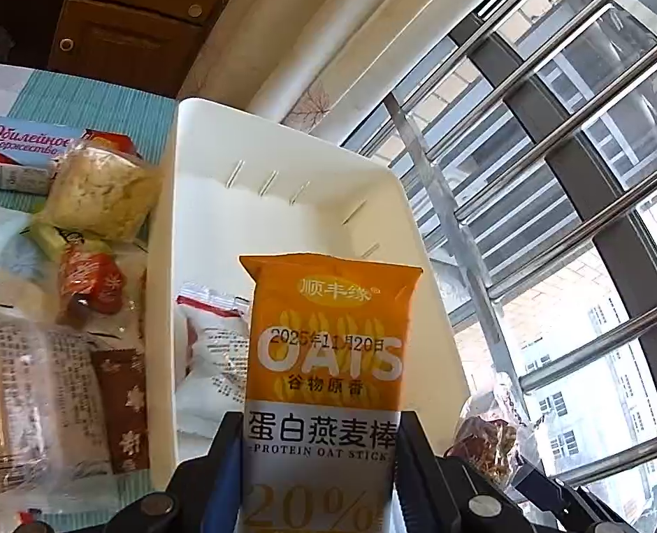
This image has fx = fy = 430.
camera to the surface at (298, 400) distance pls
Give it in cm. The camera is 10.3 centimetres from the surface at (298, 400).
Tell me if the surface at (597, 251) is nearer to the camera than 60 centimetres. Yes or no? yes
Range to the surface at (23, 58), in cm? It's roughly 76.3 centimetres from the lens.
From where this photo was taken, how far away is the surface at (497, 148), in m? About 0.545 metres from the camera.
